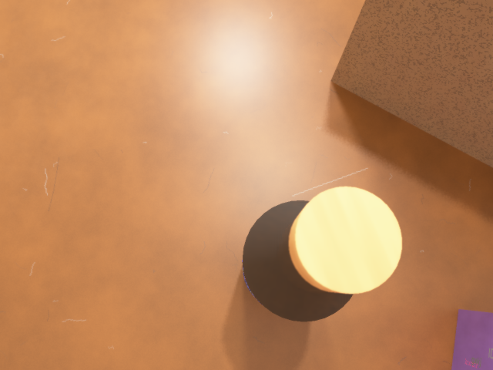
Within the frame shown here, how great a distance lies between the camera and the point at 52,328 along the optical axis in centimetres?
32.8

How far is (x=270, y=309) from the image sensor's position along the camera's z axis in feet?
0.65

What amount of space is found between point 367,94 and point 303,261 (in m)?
0.29

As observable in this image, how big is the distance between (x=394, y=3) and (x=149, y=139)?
0.727 feet

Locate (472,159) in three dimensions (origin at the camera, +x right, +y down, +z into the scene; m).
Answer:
(0.200, -0.023, 0.364)

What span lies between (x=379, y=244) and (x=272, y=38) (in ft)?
1.04

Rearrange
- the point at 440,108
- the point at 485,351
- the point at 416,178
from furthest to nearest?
1. the point at 416,178
2. the point at 440,108
3. the point at 485,351

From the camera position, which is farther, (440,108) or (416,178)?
(416,178)

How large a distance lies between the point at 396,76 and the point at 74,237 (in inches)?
11.56

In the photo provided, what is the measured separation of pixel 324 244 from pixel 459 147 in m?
0.30

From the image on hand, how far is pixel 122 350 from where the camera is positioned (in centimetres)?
32.4

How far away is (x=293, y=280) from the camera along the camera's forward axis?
0.15 m

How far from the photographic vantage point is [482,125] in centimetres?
32.0

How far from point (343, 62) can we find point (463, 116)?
0.10 m

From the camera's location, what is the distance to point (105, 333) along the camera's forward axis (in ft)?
1.07

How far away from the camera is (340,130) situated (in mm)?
369

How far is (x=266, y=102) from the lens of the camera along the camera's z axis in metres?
0.38

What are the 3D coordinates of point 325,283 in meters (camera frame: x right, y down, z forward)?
(0.022, 0.027, 0.113)

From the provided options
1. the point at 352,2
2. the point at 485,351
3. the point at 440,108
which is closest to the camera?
the point at 485,351

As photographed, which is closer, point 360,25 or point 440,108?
point 360,25

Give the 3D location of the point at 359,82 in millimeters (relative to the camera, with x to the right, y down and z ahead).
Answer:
(98, -90, 358)

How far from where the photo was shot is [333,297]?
175mm

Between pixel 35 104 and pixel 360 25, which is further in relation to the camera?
pixel 35 104
